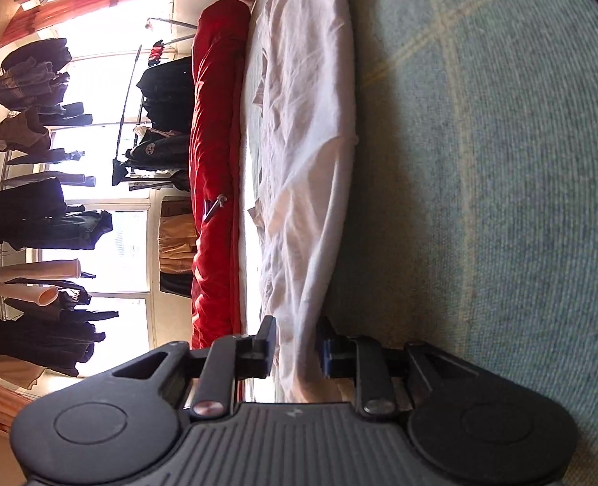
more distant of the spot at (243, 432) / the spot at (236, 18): the spot at (236, 18)
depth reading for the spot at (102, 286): 81.6 inches
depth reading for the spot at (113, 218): 84.1 inches
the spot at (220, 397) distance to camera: 2.5 inches
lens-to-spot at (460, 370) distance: 2.6 inches
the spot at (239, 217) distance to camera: 26.3 inches
